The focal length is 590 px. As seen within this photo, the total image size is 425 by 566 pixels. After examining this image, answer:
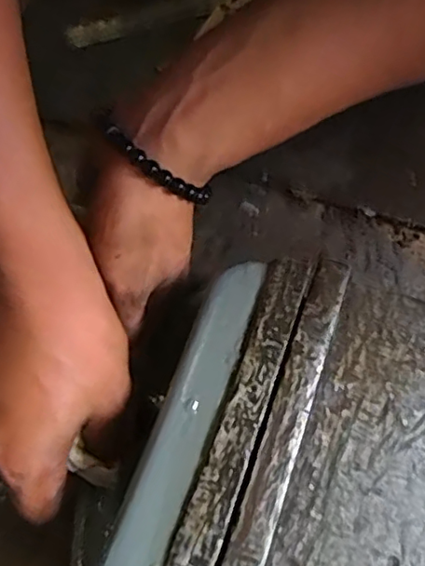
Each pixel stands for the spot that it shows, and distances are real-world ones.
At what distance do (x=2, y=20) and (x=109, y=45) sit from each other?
0.280 m

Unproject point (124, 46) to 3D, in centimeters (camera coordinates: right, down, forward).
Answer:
(-7.4, -19.9, 48.4)

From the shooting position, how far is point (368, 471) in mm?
240

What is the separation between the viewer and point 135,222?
26.6 cm

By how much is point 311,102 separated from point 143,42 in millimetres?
284

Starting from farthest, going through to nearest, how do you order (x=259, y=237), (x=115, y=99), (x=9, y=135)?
(x=115, y=99), (x=259, y=237), (x=9, y=135)

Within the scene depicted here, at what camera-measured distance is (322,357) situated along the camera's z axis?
25.7 cm

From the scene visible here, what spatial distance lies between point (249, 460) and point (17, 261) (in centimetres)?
12.5

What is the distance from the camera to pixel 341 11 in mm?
235

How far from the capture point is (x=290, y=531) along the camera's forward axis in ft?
0.760

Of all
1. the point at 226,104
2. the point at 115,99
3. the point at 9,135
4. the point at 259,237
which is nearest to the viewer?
the point at 9,135

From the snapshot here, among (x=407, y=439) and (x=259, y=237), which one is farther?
(x=259, y=237)

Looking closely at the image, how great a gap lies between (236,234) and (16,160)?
20.3 centimetres

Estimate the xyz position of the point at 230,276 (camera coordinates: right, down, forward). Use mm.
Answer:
(9, -3, 279)

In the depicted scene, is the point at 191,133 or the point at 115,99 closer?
the point at 191,133

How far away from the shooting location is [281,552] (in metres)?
0.229

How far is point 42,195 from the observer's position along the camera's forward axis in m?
0.244

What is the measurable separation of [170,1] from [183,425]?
0.390 m

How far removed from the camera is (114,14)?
1.598 ft

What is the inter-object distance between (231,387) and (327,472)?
51 mm

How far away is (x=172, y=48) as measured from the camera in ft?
1.602

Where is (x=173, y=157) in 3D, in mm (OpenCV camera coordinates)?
(-17, -56, 257)

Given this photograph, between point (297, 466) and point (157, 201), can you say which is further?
point (157, 201)
